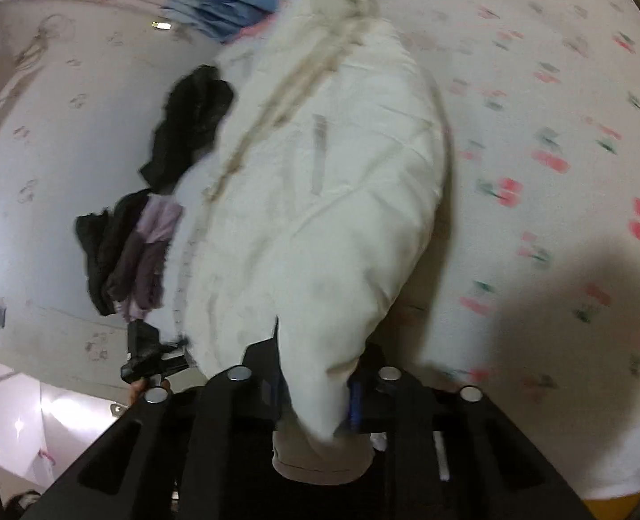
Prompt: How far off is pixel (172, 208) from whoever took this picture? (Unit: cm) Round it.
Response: 67 cm

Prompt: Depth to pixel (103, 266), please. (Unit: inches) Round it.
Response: 25 in

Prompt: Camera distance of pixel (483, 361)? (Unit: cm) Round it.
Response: 10 cm

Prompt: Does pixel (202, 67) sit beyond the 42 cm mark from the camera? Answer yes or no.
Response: yes

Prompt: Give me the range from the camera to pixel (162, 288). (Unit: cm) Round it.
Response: 60 cm

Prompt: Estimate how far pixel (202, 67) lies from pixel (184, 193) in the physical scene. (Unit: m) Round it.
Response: 0.49 m

